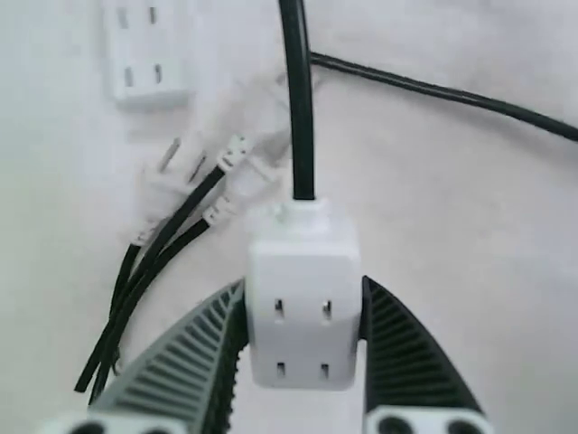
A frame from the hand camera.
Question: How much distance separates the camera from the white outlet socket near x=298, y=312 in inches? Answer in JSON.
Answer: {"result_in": 4.3}

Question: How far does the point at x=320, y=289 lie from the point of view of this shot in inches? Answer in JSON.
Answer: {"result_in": 4.2}

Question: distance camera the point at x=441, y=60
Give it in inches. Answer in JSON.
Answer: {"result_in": 6.7}

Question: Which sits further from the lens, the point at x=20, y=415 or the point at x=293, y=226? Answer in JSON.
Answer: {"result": "point at x=20, y=415"}

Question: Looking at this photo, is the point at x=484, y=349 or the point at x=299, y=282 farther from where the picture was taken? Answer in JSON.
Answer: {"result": "point at x=484, y=349"}

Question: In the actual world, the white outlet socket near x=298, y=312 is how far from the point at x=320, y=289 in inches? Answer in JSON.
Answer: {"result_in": 0.4}

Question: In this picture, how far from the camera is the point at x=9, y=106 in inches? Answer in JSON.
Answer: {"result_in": 7.6}

